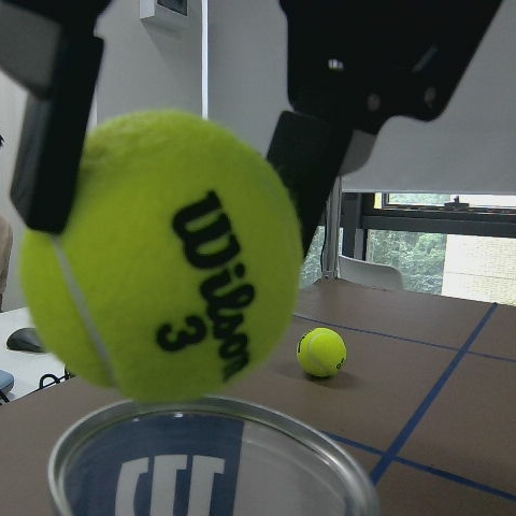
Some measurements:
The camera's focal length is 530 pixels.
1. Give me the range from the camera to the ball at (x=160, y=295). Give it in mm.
Its depth is about 159 millimeters.
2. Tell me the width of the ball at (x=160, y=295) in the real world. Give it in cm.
Around 8.5 centimeters, I'd say.
